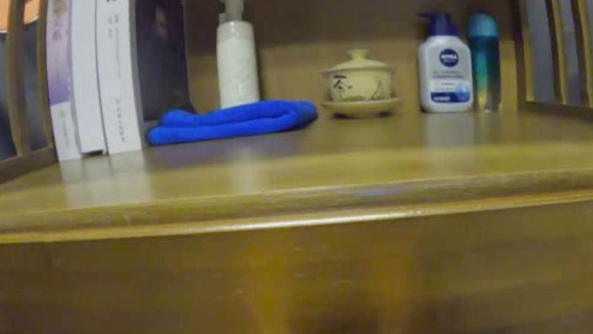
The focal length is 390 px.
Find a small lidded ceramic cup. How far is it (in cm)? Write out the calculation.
Pixel: (359, 82)
Opposite edges: (325, 84), (394, 84)
Size in the image = 394 - 325 = 69 px
Actual size ≈ 7.1 cm
Depth = focal length * actual size / size in the image = 390 * 7.1 / 69 = 40.1 cm
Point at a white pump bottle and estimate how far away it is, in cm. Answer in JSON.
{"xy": [444, 66], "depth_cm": 40.2}
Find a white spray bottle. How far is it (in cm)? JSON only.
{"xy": [237, 51], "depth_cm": 37.7}
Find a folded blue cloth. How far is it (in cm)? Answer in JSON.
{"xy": [232, 121], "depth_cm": 31.7}
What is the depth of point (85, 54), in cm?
26.6
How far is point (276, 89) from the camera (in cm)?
44.2
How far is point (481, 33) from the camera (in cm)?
40.0
